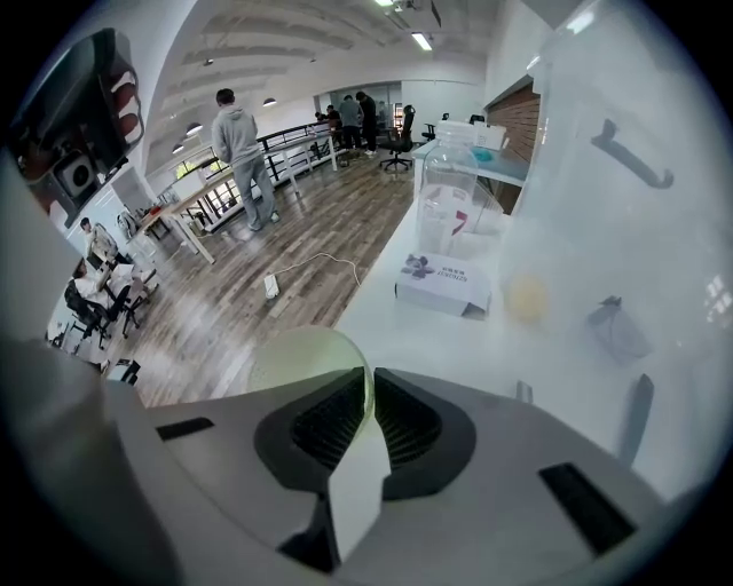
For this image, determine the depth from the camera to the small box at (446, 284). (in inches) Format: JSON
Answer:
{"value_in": 8.4}
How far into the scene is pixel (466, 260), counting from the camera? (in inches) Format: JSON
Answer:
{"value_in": 11.1}
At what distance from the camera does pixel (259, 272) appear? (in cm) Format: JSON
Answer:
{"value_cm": 151.0}
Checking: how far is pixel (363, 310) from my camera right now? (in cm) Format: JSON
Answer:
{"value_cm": 23.5}
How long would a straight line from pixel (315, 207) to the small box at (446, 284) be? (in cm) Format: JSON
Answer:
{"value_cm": 234.8}
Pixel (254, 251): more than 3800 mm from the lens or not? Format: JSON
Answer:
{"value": false}
